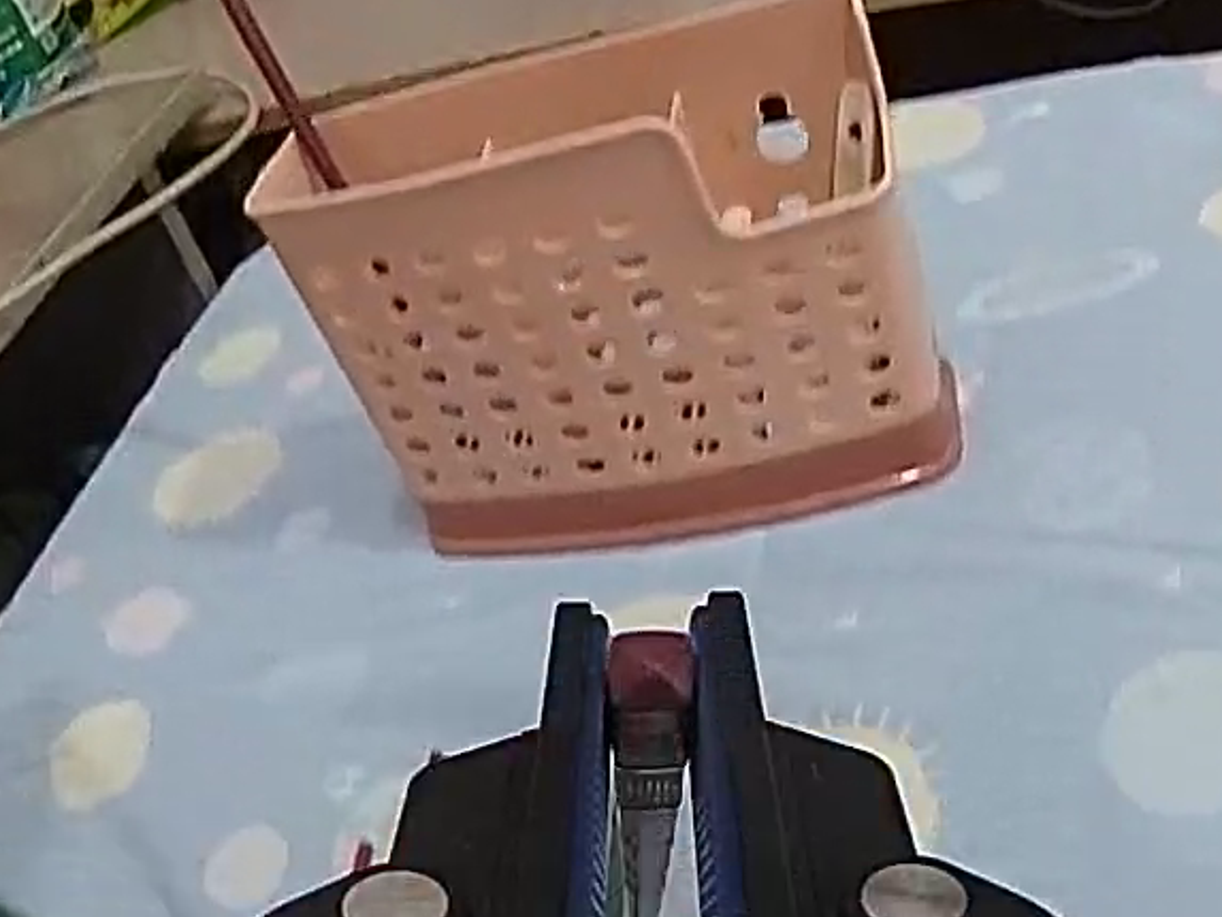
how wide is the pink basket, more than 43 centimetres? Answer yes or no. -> No
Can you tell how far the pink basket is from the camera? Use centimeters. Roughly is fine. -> 38 centimetres
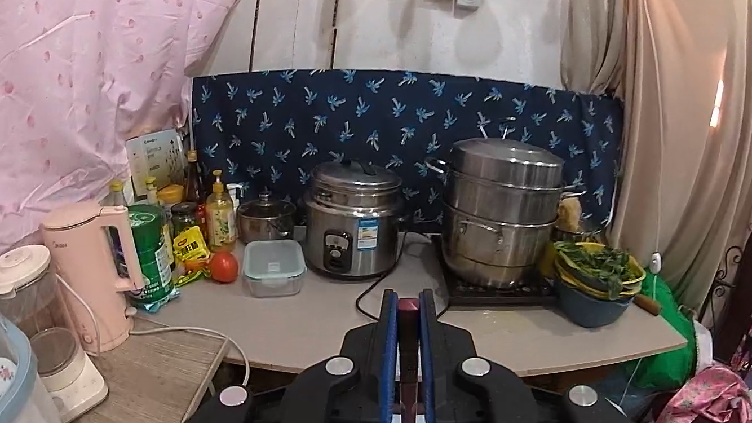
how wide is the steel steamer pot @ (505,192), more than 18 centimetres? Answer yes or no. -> Yes
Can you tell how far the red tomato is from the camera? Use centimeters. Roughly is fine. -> 75 centimetres
